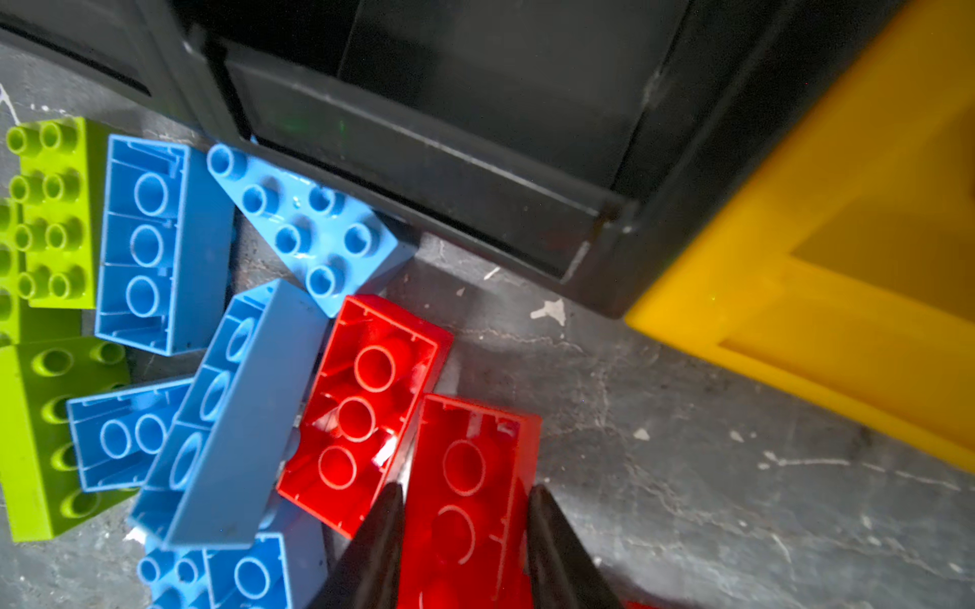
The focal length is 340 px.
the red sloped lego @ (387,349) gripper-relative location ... Left 2 centimeters, up 3 centimeters, forward 2 centimeters.
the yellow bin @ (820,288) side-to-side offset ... Right 6 centimeters.
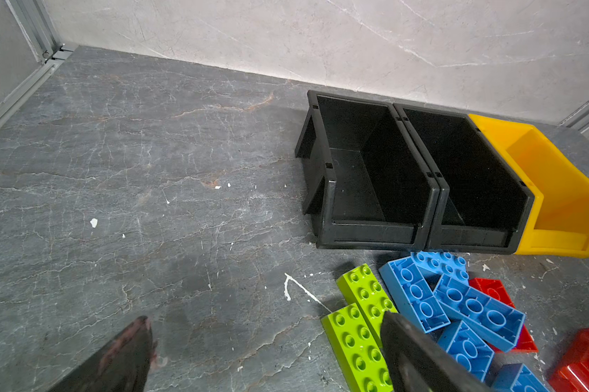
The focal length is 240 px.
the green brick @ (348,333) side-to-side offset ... Right 7 centimeters.
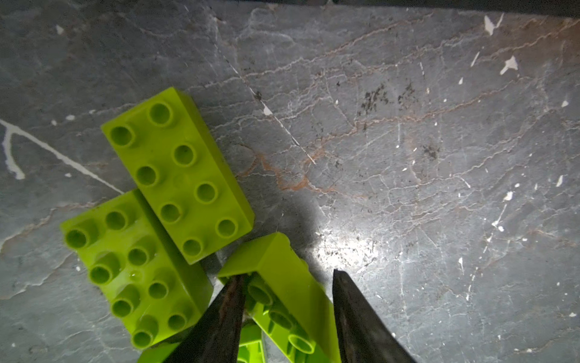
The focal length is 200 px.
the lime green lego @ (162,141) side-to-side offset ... Left 5 centimeters.
